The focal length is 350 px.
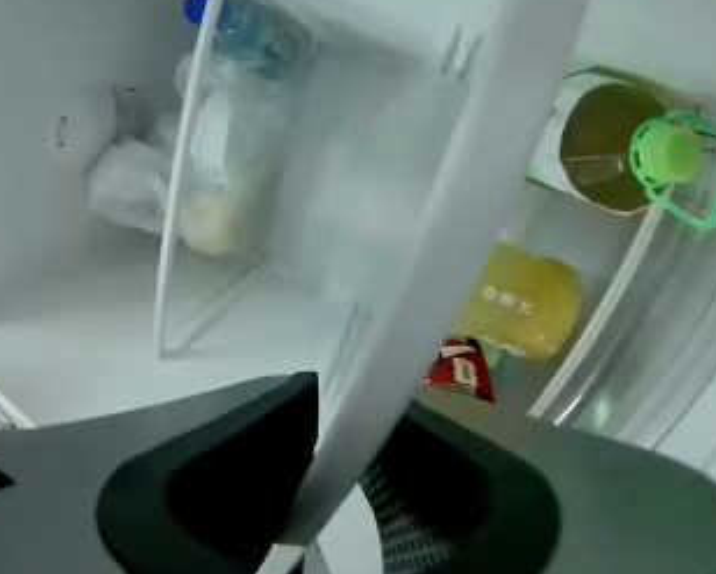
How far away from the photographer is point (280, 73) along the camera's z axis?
1.249 feet

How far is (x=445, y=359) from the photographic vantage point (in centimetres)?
39.3

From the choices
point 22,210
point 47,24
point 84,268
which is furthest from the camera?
point 84,268

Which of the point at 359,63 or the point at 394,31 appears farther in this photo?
the point at 359,63

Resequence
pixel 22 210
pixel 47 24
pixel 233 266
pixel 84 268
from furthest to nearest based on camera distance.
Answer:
pixel 233 266
pixel 84 268
pixel 22 210
pixel 47 24

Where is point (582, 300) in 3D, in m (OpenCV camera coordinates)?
(0.212, 0.021, 0.314)

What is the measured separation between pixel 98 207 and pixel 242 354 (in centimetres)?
26.3

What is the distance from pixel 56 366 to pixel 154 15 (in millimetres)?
430

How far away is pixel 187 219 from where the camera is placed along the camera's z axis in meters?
0.409

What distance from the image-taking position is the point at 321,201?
0.542 meters

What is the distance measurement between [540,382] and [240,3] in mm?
481

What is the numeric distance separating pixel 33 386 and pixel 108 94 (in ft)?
1.122

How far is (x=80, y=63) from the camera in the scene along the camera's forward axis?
10.83 inches

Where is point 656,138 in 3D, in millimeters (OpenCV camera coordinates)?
(165, -71, 149)

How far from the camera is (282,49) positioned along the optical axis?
0.349 m

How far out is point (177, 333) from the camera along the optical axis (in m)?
0.407

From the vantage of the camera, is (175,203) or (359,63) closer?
(175,203)

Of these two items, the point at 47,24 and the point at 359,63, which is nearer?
the point at 47,24

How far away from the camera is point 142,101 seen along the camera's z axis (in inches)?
15.41

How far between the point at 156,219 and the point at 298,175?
0.224m

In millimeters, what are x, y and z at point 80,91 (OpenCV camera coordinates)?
(-324, -207, 296)

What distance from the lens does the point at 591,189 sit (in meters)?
0.203

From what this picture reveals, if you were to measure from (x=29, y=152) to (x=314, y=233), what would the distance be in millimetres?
413
